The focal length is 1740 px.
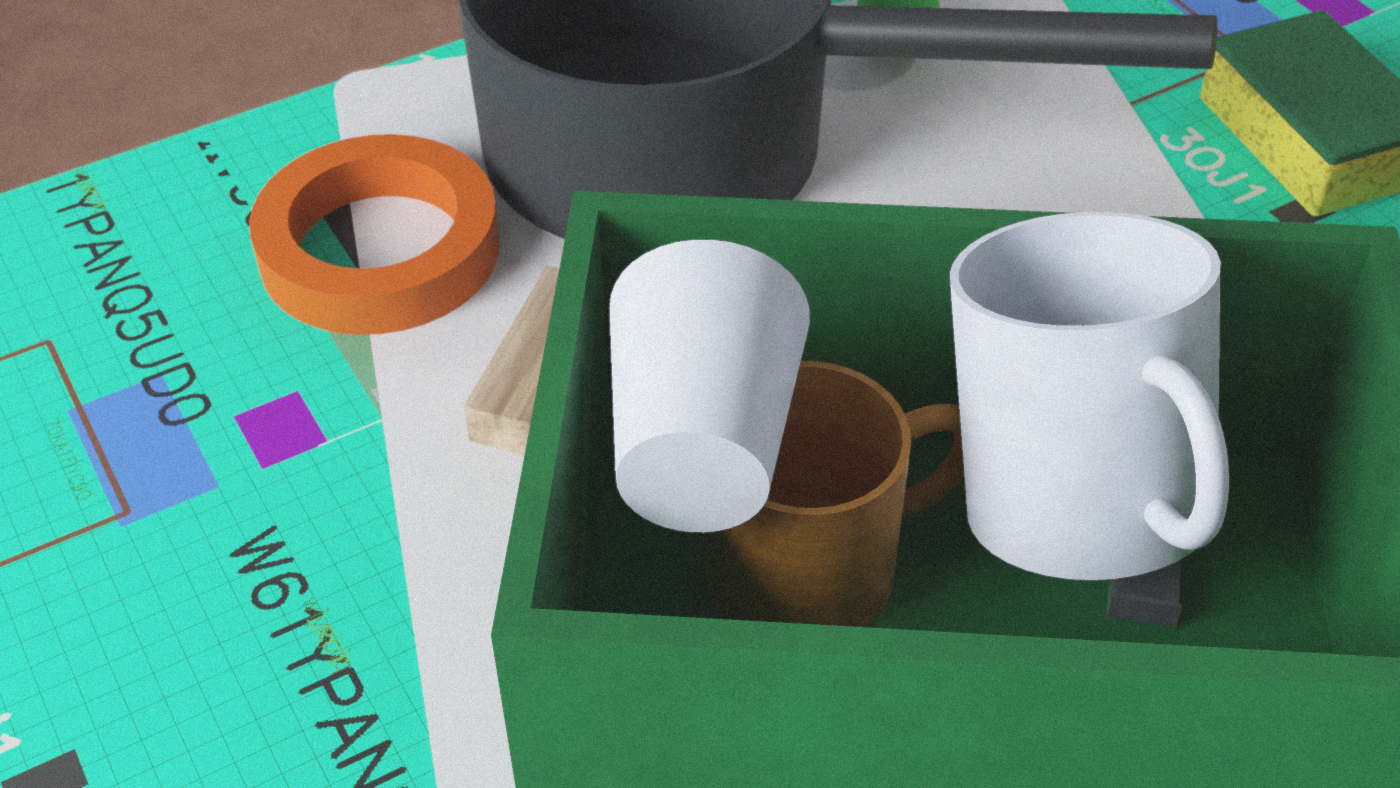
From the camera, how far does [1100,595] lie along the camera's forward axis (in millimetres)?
663

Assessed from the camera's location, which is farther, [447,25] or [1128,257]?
[447,25]

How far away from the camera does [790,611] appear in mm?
632

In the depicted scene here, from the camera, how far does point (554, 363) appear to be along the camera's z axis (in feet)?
1.922

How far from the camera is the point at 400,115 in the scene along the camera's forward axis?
87.0 centimetres

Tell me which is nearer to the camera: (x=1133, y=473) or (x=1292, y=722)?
(x=1292, y=722)

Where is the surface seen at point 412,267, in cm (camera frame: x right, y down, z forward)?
(-12.5, -5.5, 75.9)

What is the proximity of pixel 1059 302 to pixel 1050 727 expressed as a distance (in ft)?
0.586

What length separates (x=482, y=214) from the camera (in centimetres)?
78.2

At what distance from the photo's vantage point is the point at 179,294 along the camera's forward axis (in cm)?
78.4

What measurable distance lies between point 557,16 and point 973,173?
0.737 feet

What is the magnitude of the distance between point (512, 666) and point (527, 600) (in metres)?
0.021

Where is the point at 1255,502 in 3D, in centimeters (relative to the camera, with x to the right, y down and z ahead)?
(22.2, 4.3, 69.4)

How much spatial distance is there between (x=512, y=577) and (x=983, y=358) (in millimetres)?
173

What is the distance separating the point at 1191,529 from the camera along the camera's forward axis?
0.555 m

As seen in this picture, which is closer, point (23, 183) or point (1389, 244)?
point (1389, 244)

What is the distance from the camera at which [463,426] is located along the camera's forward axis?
0.728 metres

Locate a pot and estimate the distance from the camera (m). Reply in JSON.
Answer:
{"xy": [739, 109], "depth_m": 0.751}
